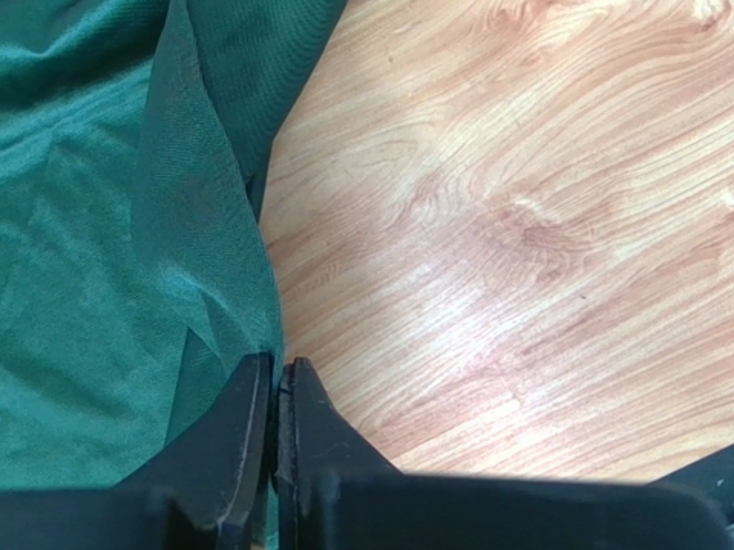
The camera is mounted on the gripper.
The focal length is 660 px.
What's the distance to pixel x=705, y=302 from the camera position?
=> ~11.7 in
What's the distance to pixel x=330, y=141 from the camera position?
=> ~11.7 in
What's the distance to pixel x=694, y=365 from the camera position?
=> ~11.7 in
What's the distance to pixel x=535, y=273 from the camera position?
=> ~11.7 in
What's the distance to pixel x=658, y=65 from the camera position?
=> ~11.8 in
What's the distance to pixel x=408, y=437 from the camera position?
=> ~11.6 in
